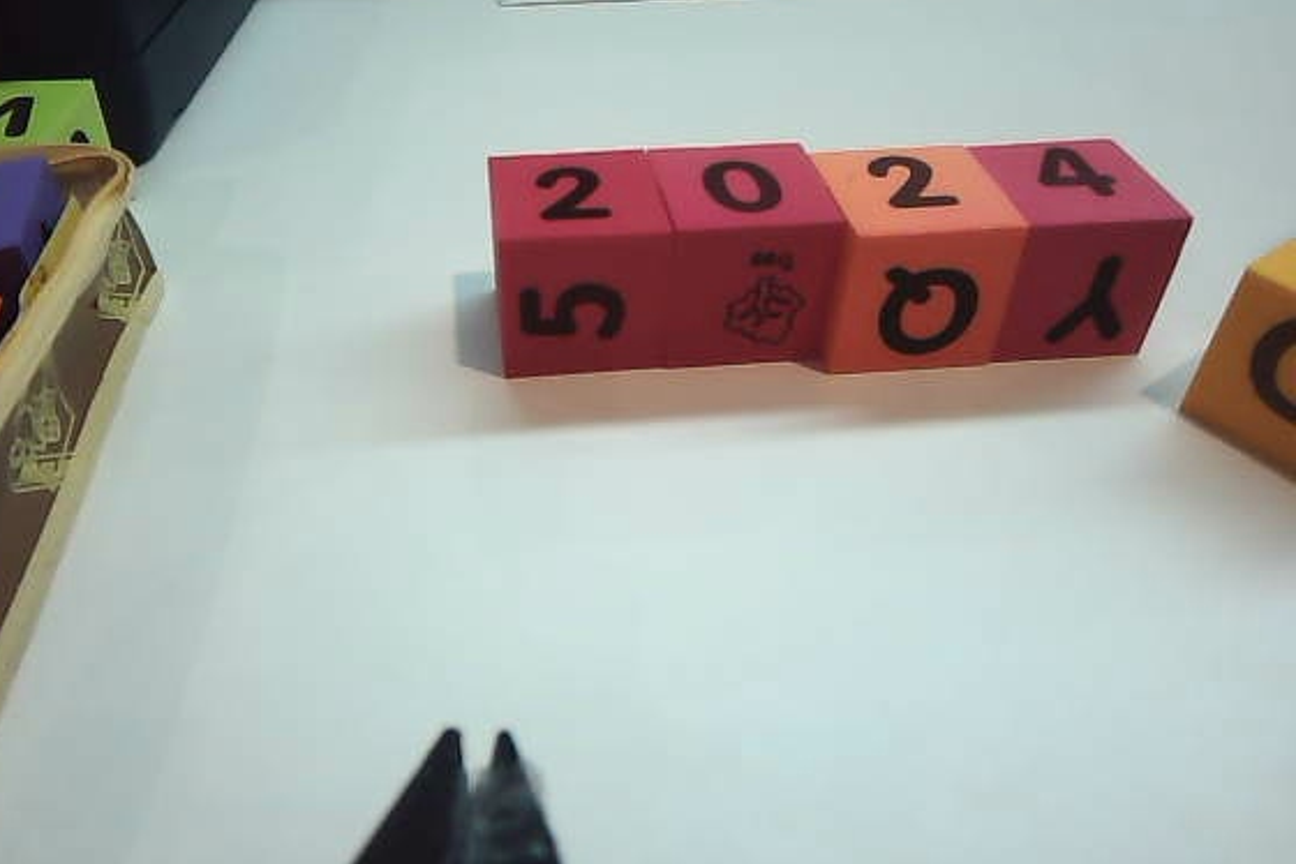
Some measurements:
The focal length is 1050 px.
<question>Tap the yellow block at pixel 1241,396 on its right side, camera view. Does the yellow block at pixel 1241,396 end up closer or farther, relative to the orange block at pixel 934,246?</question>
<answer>closer</answer>
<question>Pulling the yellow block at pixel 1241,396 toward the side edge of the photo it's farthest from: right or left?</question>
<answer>left</answer>
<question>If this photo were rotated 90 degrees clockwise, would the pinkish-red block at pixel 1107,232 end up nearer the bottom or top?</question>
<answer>bottom</answer>
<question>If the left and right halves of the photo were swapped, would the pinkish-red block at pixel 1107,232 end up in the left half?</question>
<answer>yes</answer>
